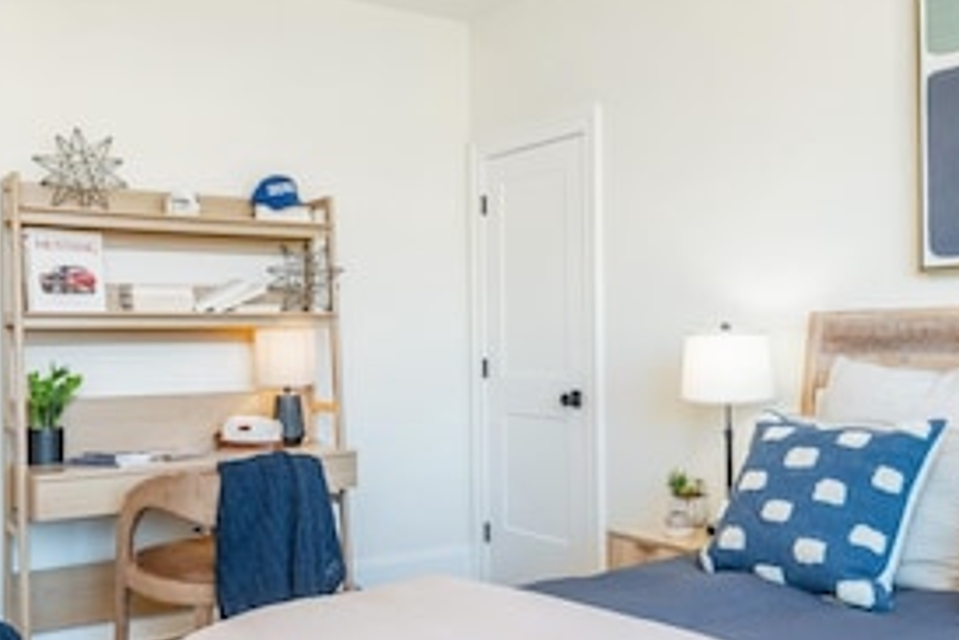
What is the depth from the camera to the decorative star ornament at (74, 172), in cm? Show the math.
Opposite edges: (34, 164), (124, 164)
True size parallel to the image plane ~ 32.9 cm
Apparent size = 124 - 34 = 90 px
Focal length ~ 1030 px
Distance from the camera = focal length * true size / apparent size = 1030 * 32.9 / 90 = 376.5 cm
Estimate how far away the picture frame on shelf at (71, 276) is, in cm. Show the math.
Opposite edges: (65, 230), (65, 313)
True size parallel to the image plane ~ 29.4 cm
Apparent size = 313 - 230 = 83 px
Distance from the camera = focal length * true size / apparent size = 1030 * 29.4 / 83 = 364.8 cm
